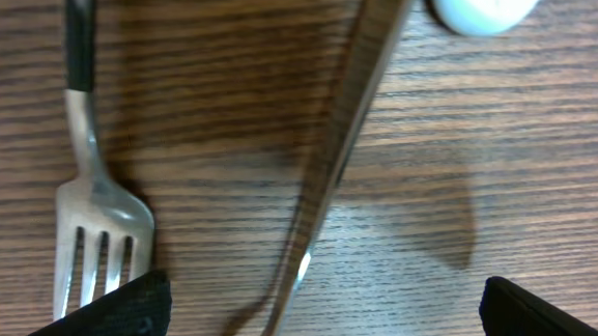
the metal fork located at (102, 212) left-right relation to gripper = left
